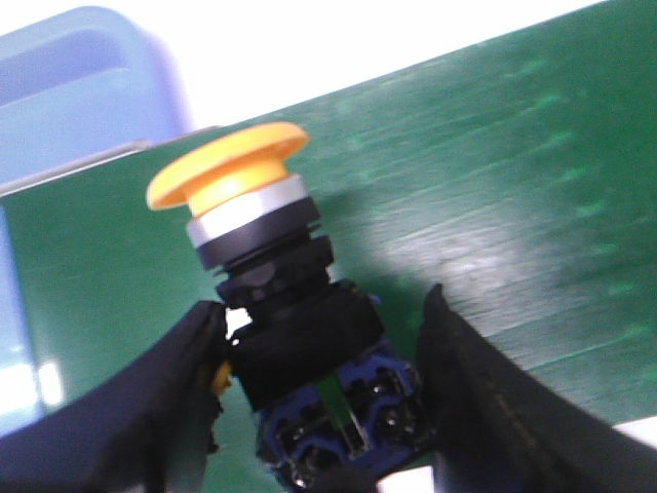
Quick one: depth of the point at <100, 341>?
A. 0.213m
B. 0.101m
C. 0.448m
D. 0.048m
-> A. 0.213m
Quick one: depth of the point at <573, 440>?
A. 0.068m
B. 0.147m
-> A. 0.068m
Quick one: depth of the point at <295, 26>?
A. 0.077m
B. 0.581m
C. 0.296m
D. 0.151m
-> C. 0.296m
